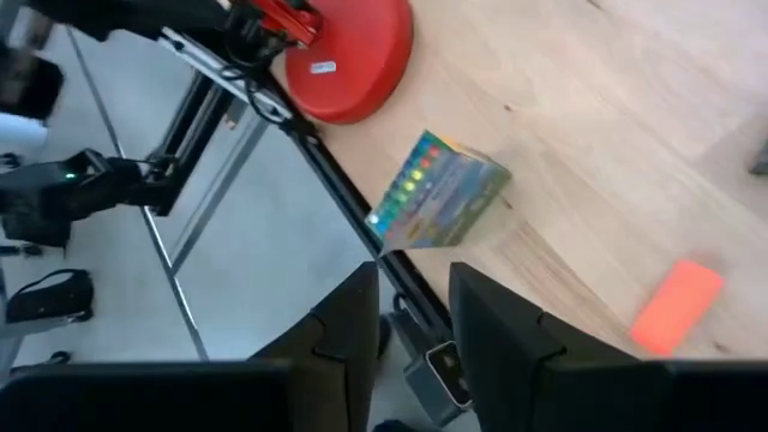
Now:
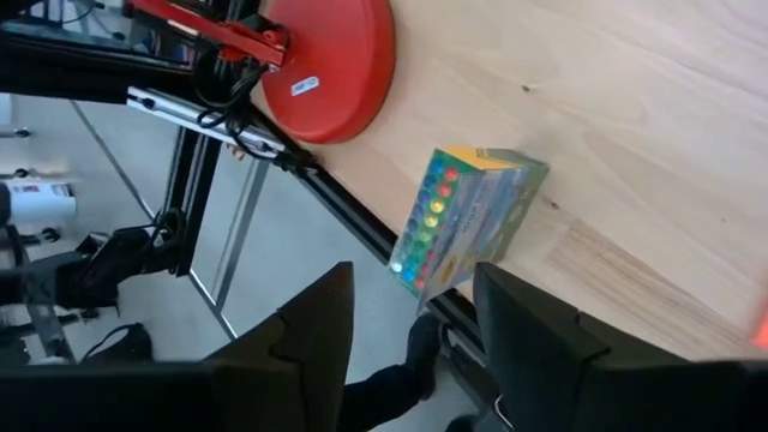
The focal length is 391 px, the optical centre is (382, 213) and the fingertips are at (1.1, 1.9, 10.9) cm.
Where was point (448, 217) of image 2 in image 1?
[423, 184]
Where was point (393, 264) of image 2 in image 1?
[371, 216]
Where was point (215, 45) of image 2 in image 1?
[257, 10]
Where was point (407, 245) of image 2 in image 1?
[386, 202]
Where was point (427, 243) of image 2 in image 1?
[402, 203]
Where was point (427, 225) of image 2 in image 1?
[406, 188]
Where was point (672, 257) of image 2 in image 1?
[589, 263]
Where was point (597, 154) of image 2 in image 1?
[550, 171]
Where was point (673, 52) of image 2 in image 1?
[622, 107]
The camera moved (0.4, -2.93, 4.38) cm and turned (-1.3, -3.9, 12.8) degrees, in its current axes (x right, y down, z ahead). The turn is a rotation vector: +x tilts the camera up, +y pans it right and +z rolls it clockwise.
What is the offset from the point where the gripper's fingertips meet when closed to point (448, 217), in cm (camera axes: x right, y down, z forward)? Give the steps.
Same point in image 1: (423, 184)
Lens distortion: small
With the camera's turn undone = (423, 184) rotated by (1.3, 3.9, -12.8) degrees = (441, 163)
Disparity in y = 163 − 217 = -54 px
Pixels from centre = 163 − 213 = -50 px
Depth = (focal length × move down − pixels from centre × move ahead) / disparity = (391 × (-2.93) − (-50) × 4.38) / (-54) = (-1145.63 − (-219)) / (-54) = -926.63 / (-54) = 17.2 cm
Right of the camera = (x − centre x) × depth / focal length = (448 − 382) × 17.2 / 391 = 2.9 cm
Down from the camera = (y − centre y) × depth / focal length = (217 − 213) × 17.2 / 391 = 0.2 cm
Offset = (right, down, depth) − fingertips = (2.9, 0.2, 17.2) − (1.1, 1.9, 10.9) = (1.8, -1.7, 6.3) cm
Between the fingers? no
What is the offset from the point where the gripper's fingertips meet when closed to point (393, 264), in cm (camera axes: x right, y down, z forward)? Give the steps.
Same point in image 1: (371, 216)
Lens distortion: small
With the camera's turn undone = (371, 216) rotated by (1.3, 3.9, -12.8) degrees = (397, 207)
Disparity in y = 207 − 264 = -57 px
Pixels from centre = 207 − 213 = -6 px
Depth = (focal length × move down − pixels from centre × move ahead) / disparity = (391 × (-2.93) − (-6) × 4.38) / (-57) = (-1145.63 − (-26.28)) / (-57) = -1119.35 / (-57) = 19.6 cm
Right of the camera = (x − centre x) × depth / focal length = (393 − 382) × 19.6 / 391 = 0.6 cm
Down from the camera = (y − centre y) × depth / focal length = (264 − 213) × 19.6 / 391 = 2.6 cm
Offset = (right, down, depth) − fingertips = (0.6, 2.6, 19.6) − (1.1, 1.9, 10.9) = (-0.5, 0.7, 8.7) cm
Between the fingers? no
